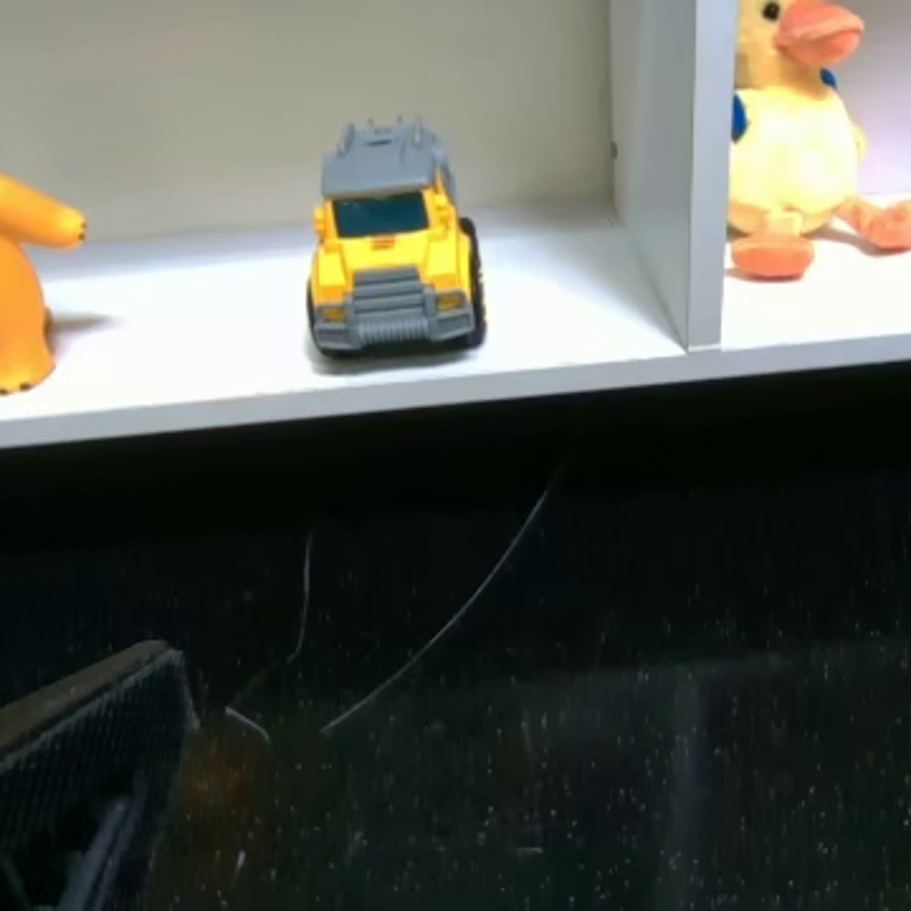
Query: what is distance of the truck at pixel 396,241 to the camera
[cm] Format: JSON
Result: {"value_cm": 28.2}
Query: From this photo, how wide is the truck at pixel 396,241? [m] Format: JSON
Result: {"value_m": 0.056}
